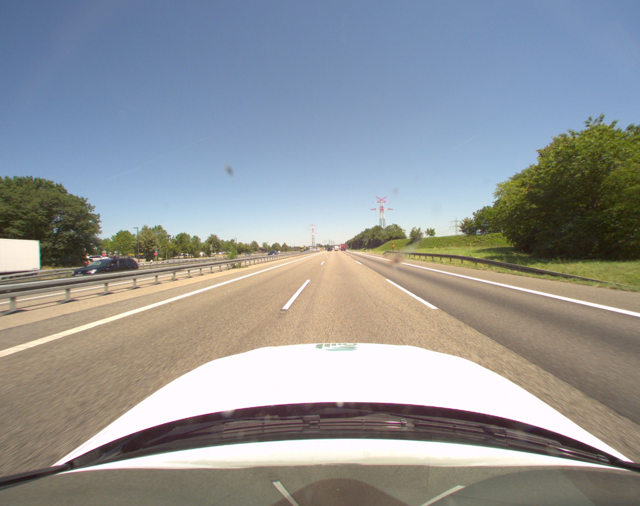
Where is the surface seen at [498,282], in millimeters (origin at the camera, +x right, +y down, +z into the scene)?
(7194, 1161, 10007)

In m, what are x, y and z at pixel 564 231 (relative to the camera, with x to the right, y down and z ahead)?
(15.72, -1.38, 15.64)

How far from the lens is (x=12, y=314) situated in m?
6.91

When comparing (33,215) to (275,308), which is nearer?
(275,308)

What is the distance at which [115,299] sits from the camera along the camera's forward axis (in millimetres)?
8612

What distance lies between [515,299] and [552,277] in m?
5.73

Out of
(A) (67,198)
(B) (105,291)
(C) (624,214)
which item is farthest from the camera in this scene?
(A) (67,198)

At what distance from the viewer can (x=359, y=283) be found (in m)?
10.9

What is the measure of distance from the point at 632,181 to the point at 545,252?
19.0ft

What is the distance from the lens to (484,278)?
1124 centimetres

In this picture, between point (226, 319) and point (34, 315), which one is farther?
point (34, 315)

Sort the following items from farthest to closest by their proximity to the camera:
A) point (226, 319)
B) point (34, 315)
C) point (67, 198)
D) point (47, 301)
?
point (67, 198), point (47, 301), point (34, 315), point (226, 319)

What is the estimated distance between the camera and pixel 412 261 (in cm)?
2515

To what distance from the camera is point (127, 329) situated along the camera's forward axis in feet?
17.3

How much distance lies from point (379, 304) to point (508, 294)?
167 inches

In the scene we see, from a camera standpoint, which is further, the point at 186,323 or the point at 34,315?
the point at 34,315

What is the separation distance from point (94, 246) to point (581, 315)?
61768mm

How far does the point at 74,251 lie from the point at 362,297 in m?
57.1

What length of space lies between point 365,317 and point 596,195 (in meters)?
20.5

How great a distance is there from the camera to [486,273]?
13232mm

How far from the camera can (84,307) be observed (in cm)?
740

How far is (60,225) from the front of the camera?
4165cm

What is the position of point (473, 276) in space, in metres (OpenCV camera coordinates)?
(7.48, 1.11, 12.15)
